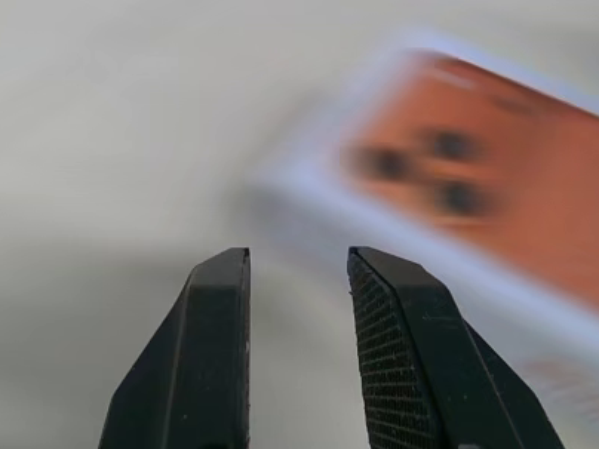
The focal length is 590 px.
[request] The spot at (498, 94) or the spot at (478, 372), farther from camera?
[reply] the spot at (498, 94)
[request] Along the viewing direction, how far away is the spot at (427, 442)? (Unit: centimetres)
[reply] roughly 6.3 cm
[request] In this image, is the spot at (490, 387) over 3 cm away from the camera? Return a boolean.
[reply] true
